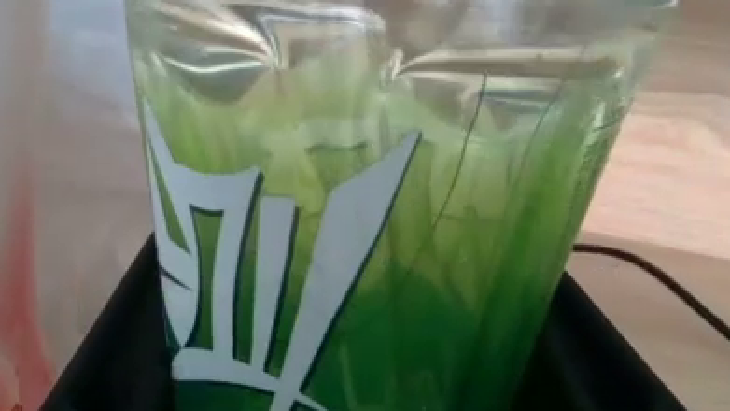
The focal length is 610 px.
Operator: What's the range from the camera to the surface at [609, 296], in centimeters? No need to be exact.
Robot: about 34 cm
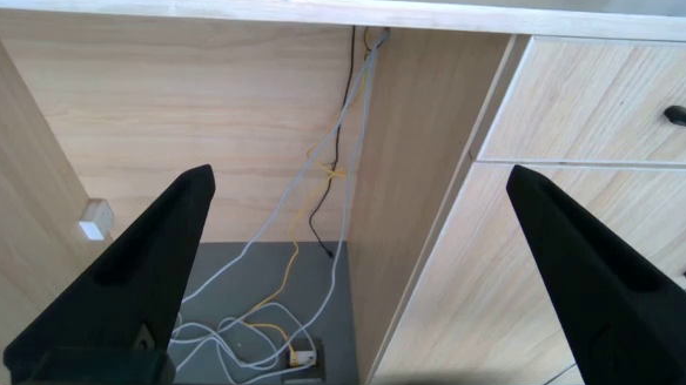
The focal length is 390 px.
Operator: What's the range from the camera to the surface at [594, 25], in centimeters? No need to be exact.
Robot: about 30 cm
